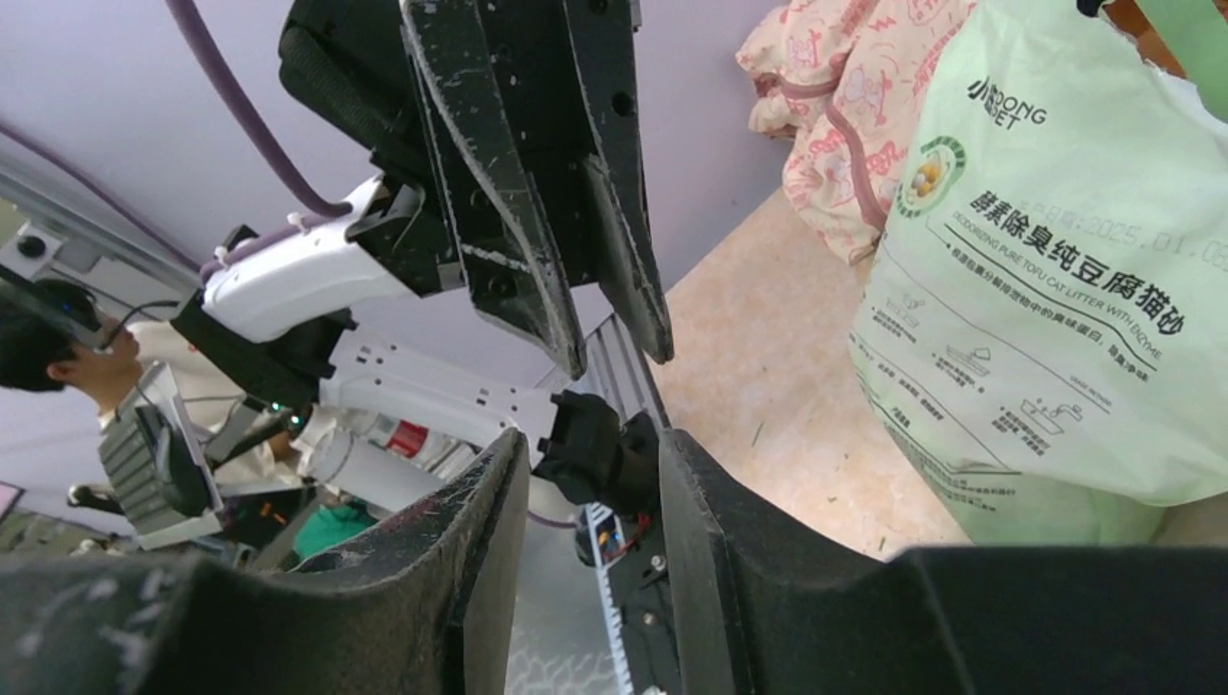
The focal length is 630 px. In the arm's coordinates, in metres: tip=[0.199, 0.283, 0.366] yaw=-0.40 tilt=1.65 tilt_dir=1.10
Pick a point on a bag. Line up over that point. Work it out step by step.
Bag: at (1037, 339)
Spot straight below the gripper: below the picture
Offset right in the picture ≈ 0.099 m
Offset up in the picture ≈ 0.129 m
Picture right, in the arm's axes = (cos(yaw), sin(yaw)) = (cos(-0.40), sin(-0.40)) = (0.921, -0.389)
Picture up, in the arm's axes = (-sin(yaw), cos(yaw)) = (0.389, 0.921)
Move = offset right × picture right + offset up × picture up = 0.099 × (0.921, -0.389) + 0.129 × (0.389, 0.921) = (0.141, 0.080) m
Target = tip + move = (0.199, 0.283) + (0.141, 0.080) = (0.340, 0.363) m
Length of the move = √(0.141² + 0.080²) = 0.162 m
Lined up already (within 0.02 m)? 0.162 ≥ 0.02, so no
